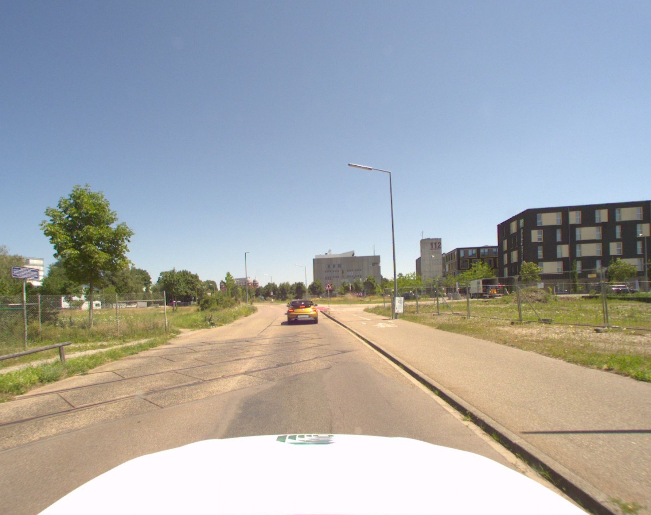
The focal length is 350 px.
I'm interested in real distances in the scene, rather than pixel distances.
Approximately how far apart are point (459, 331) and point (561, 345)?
3773 mm

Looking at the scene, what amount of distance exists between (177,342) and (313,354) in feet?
20.8

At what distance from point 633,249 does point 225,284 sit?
7134 cm

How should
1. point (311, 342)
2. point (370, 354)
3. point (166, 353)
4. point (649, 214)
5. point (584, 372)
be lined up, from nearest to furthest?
point (584, 372), point (370, 354), point (166, 353), point (311, 342), point (649, 214)

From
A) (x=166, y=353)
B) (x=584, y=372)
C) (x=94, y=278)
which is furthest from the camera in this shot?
(x=94, y=278)

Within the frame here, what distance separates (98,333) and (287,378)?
12334 mm

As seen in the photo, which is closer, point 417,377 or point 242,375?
point 417,377

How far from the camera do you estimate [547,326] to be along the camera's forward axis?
13553 mm

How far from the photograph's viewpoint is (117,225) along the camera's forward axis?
16.8m

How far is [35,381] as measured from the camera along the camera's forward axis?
627 cm

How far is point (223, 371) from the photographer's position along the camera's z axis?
23.9ft

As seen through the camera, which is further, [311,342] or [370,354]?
[311,342]

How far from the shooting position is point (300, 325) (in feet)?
65.3

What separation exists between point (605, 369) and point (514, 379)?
189 centimetres

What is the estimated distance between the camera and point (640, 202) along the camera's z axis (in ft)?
225

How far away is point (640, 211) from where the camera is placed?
68.6m

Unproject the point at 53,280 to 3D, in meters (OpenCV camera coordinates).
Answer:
(-51.73, 4.14, 63.37)

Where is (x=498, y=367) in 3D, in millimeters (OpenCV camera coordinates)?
(3250, 2077, 6773)

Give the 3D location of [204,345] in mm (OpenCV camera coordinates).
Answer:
(-4192, 2981, 11586)

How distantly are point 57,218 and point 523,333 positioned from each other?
19200 millimetres

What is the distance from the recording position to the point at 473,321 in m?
15.6

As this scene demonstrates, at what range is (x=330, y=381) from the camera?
20.5 feet

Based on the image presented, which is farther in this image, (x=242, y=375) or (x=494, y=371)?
(x=242, y=375)
